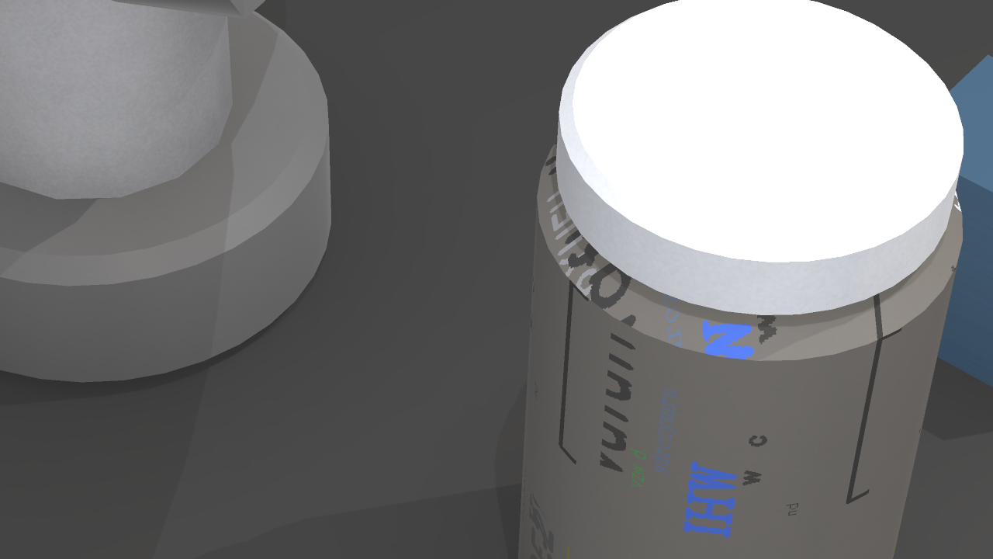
Prompt: Depth to pixel (x=552, y=126), please. In inches, please. Round it.
Response: 22

Prompt: Depth to the jar at (x=737, y=287), please. In inches, please. Round it.
Response: 15

Prompt: Depth to pixel (x=184, y=495), please. In inches, please. Round it.
Response: 19

Prompt: Depth to pixel (x=702, y=136), please. In inches, please. Round it.
Response: 15

